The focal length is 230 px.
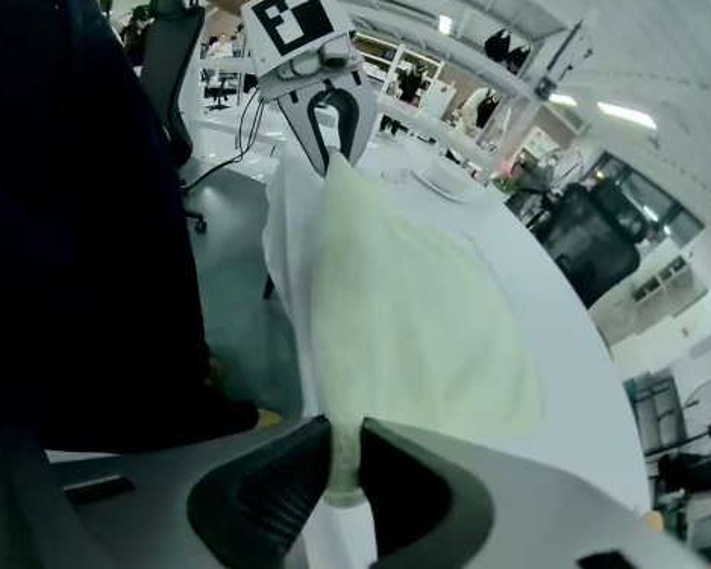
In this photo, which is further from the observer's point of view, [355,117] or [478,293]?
[478,293]

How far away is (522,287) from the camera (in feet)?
1.148

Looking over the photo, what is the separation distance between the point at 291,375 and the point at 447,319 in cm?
78.6

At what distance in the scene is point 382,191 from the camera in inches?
14.08

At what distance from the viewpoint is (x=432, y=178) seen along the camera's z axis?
1.534 feet

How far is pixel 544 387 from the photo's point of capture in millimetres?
226

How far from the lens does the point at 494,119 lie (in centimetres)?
125.8

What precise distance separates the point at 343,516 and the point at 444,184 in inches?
21.29

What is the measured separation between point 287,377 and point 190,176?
1.560 m

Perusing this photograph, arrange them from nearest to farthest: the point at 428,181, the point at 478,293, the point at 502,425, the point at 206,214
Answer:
the point at 502,425, the point at 478,293, the point at 428,181, the point at 206,214

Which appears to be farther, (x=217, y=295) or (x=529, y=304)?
(x=217, y=295)

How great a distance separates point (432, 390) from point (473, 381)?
0.171 feet

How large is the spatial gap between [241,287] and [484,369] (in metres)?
1.038

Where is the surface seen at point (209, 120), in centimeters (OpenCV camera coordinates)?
(-102.1, -121.1, 130.8)

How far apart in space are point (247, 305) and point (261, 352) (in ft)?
0.757

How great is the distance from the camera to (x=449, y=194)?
0.457m

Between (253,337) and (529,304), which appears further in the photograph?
(253,337)

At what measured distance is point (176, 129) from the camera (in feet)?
2.363

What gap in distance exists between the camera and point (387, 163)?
0.468 metres

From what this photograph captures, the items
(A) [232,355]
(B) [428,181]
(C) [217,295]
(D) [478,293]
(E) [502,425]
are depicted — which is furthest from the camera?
(C) [217,295]

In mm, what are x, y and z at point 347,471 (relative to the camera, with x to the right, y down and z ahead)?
(-3, 85, 85)

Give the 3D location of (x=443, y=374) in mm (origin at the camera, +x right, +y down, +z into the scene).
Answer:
(73, 72, 172)

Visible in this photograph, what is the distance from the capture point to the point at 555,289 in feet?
1.372
